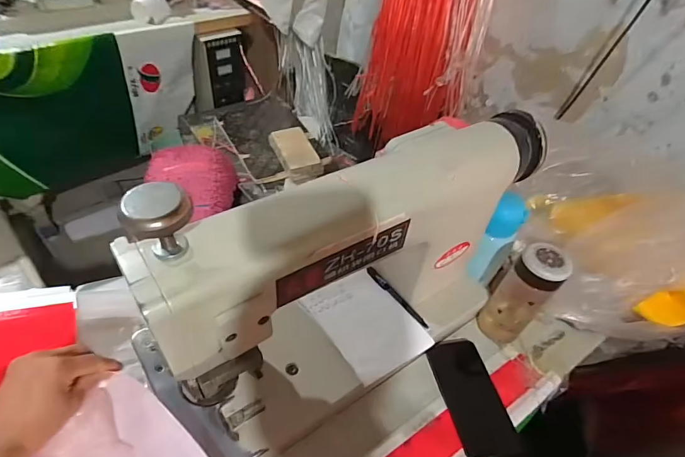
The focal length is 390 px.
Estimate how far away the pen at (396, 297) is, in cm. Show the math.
Opposite edges: (367, 268), (428, 327)
Physical size across the line of sight ≈ 13.2 cm
Size in the image = sqrt((428 - 367)^2 + (327 - 268)^2) = 85 px
Depth = focal length * physical size / size in the image = 390 * 13.2 / 85 = 60.6 cm
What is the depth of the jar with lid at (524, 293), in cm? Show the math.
Opposite edges: (557, 247), (484, 335)
Physical size across the line of sight ≈ 17.2 cm
Size in the image = sqrt((557 - 484)^2 + (335 - 247)^2) = 114 px
Depth = focal length * physical size / size in the image = 390 * 17.2 / 114 = 58.8 cm
